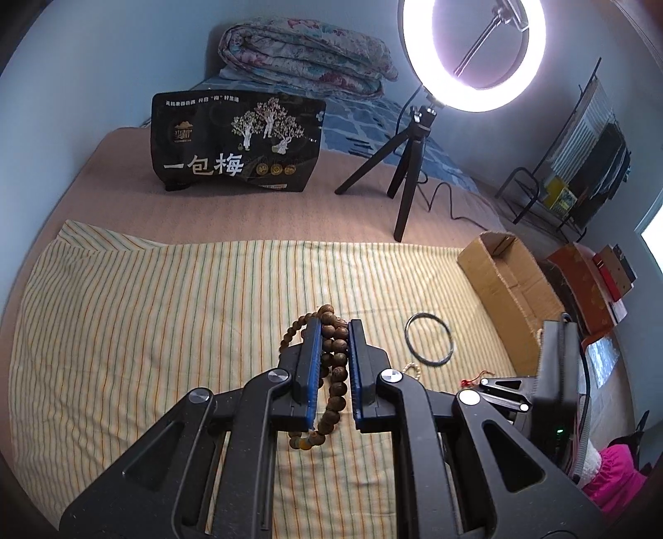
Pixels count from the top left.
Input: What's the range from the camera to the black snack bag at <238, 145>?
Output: 29.0cm.
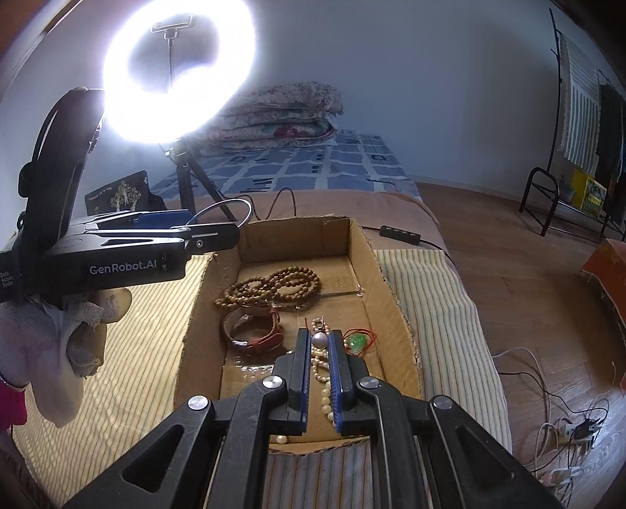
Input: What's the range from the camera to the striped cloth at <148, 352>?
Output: 23.0cm.
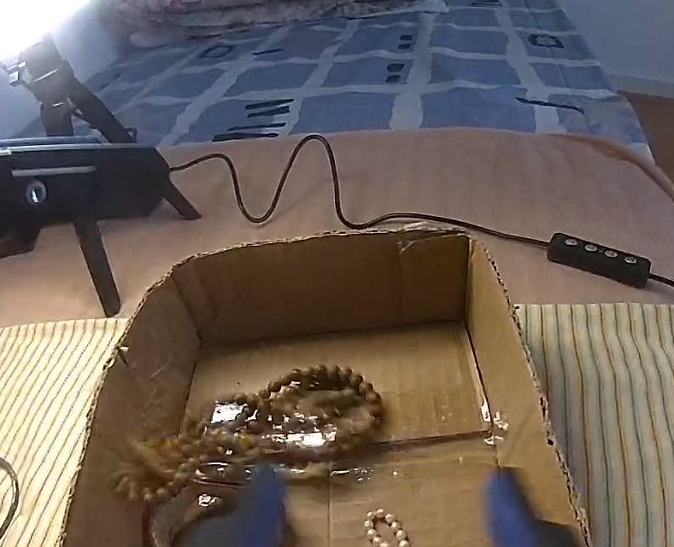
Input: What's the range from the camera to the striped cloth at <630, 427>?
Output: 22.2cm.
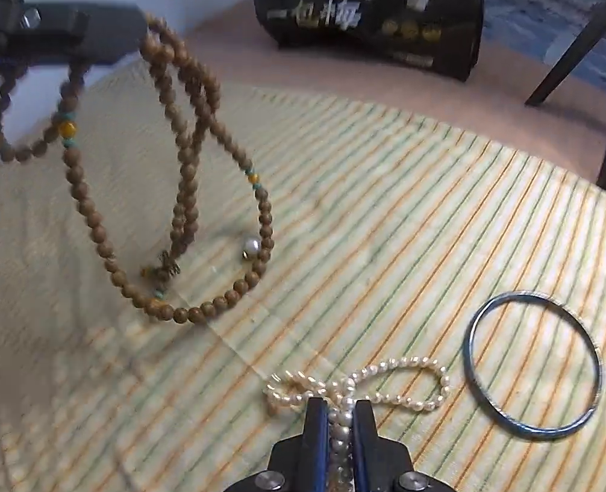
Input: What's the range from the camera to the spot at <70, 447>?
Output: 12.9cm.
